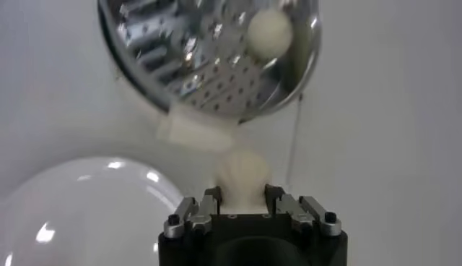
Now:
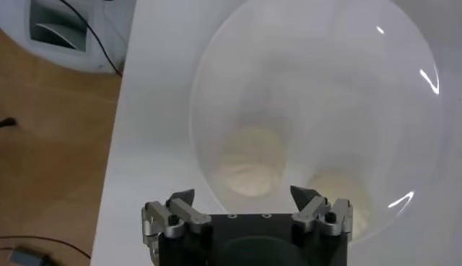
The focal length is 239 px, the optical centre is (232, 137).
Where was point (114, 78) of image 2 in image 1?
out of view
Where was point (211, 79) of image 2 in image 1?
out of view
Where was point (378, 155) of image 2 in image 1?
out of view
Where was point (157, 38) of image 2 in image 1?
out of view
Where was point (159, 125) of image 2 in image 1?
out of view
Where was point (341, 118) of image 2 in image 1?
[122, 248]
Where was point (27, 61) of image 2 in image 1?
out of view
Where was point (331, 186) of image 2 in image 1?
out of view
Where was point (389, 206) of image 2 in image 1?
out of view
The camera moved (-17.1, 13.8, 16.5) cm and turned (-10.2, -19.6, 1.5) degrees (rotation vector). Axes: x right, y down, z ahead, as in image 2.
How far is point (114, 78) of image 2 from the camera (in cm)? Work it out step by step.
Match in image 1: out of view, so can't triangulate
Estimated depth ≈ 99.7 cm
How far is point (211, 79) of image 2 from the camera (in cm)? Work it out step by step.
Match in image 1: out of view, so can't triangulate
Estimated depth ≈ 27.3 cm
